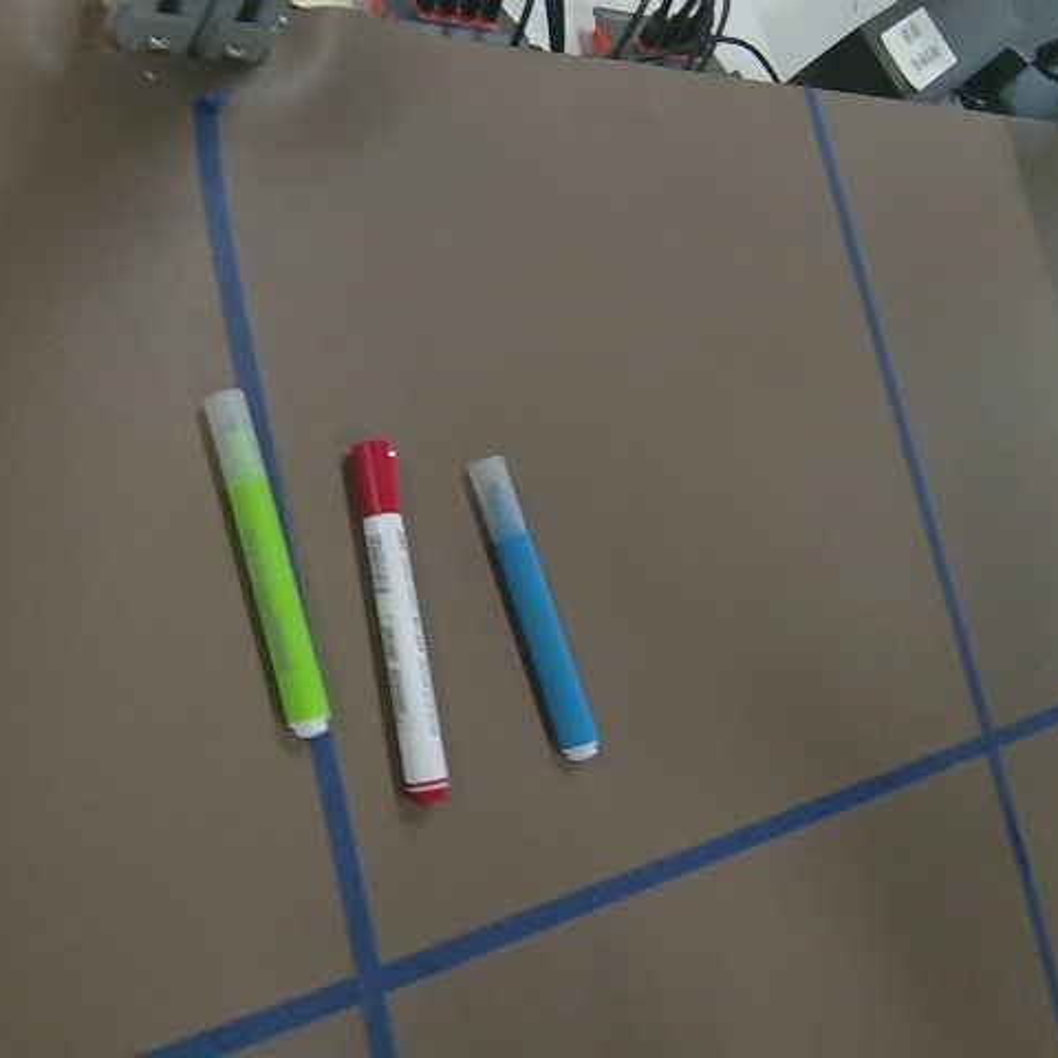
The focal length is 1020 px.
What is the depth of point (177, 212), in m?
0.402
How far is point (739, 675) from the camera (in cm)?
48.8
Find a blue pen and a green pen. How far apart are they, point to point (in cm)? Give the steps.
Blue pen: pixel (574, 732), depth ~ 42.0 cm
Green pen: pixel (228, 408), depth ~ 38.3 cm
Difference in the image plane ~ 18.8 cm
Depth difference = 42.0 - 38.3 = 3.7 cm
Total distance = sqrt(difference in the image plane**2 + depth difference**2) = sqrt(18.8**2 + 3.7**2) = 19.2 cm
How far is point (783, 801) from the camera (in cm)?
48.4
